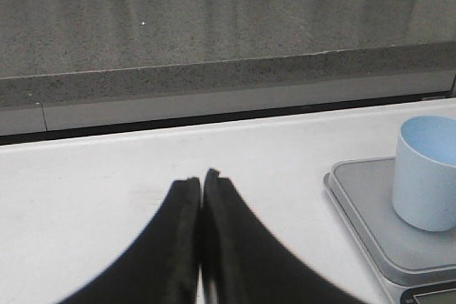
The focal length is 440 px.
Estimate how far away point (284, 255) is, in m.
0.079
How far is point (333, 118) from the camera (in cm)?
63.5
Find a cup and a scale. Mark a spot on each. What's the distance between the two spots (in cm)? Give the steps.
Cup: at (442, 154), depth ≈ 40.3 cm
Scale: at (432, 275), depth ≈ 37.1 cm
Difference in the image plane ≈ 10.0 cm
Depth difference = 40.3 - 37.1 = 3.2 cm
Straight-line distance = sqrt(difference in the image plane^2 + depth difference^2) = sqrt(10.0^2 + 3.2^2) = 10.5 cm
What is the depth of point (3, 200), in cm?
49.4
